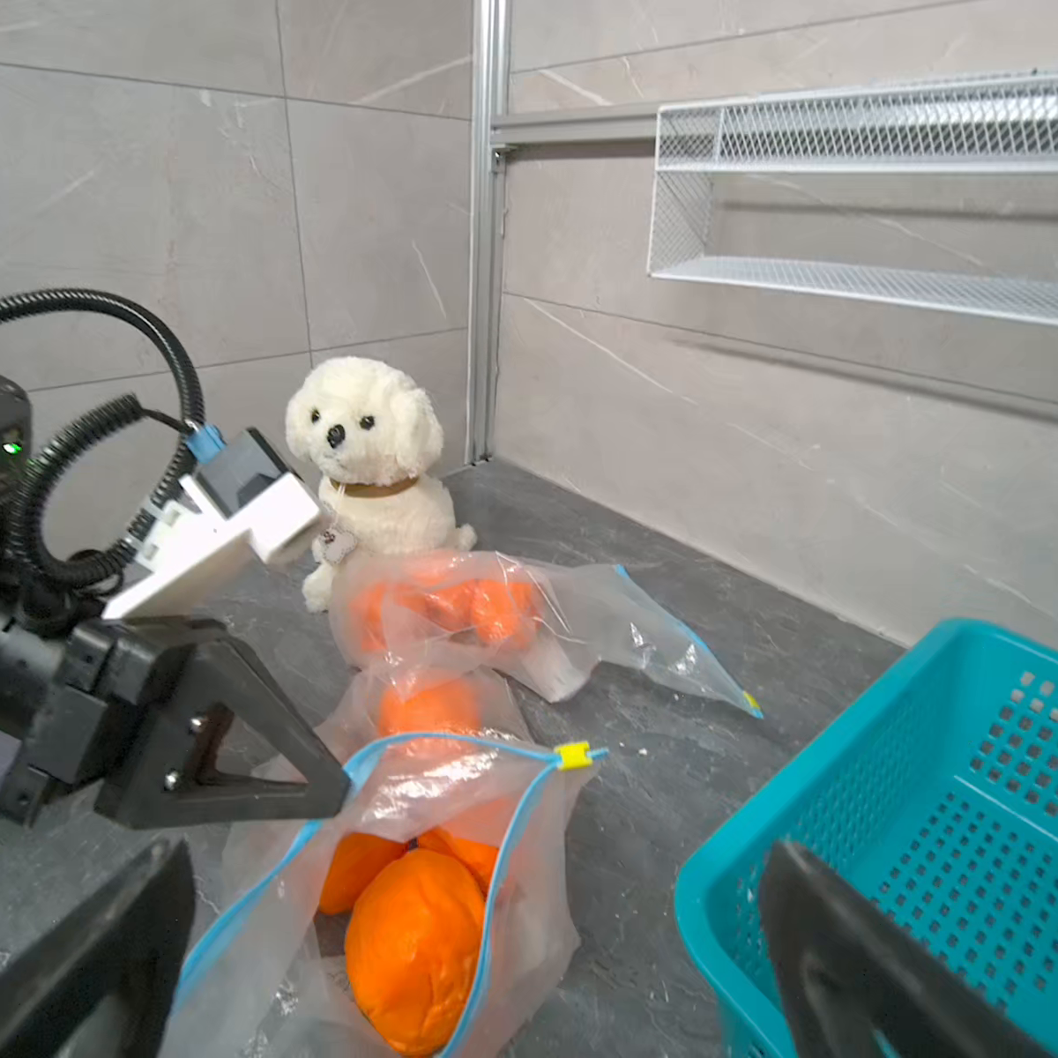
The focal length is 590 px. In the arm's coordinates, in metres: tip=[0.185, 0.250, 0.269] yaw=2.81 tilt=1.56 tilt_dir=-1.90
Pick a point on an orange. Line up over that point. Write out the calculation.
Orange: pixel (413, 931)
Spot straight below the gripper: below the image
Offset right in the image: about -0.029 m
Offset up in the image: about 0.104 m
Image right, in the arm's axes = (cos(yaw), sin(yaw)) = (cos(2.81), sin(2.81)) = (-0.946, 0.326)
Image up, in the arm's axes = (-sin(yaw), cos(yaw)) = (-0.326, -0.946)
Move = offset right * image right + offset up * image up = -0.029 * (-0.946, 0.326) + 0.104 * (-0.326, -0.946) = (-0.006, -0.108) m
New position = tip + move = (0.185, 0.250) + (-0.006, -0.108) = (0.179, 0.142) m
Length of the move = sqrt((-0.006)^2 + (-0.108)^2) = 0.108 m
Lined up already (within 0.02 m)? 0.108 >= 0.02, so no
